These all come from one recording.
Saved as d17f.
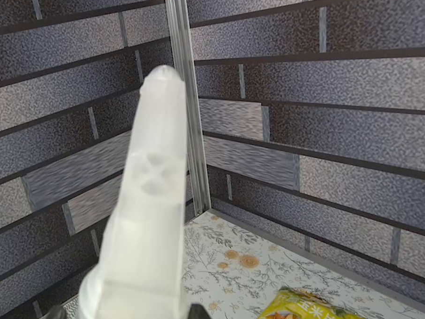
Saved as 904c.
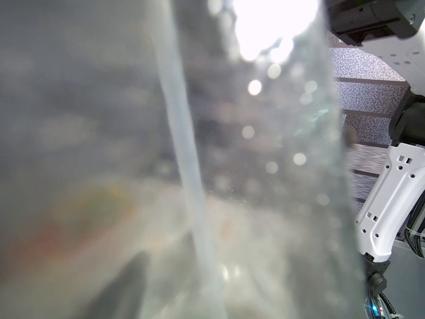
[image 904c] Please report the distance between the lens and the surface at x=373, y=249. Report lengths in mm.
Roughly 305 mm
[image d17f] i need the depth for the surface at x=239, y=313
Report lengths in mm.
Roughly 620 mm
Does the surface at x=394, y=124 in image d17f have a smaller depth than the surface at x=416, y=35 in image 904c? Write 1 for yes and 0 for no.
0
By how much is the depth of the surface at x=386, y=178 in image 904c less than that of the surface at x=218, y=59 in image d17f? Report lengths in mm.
455 mm
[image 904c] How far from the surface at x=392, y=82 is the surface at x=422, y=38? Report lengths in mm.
Roughly 467 mm
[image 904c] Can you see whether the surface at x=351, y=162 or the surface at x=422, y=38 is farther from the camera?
The surface at x=351, y=162
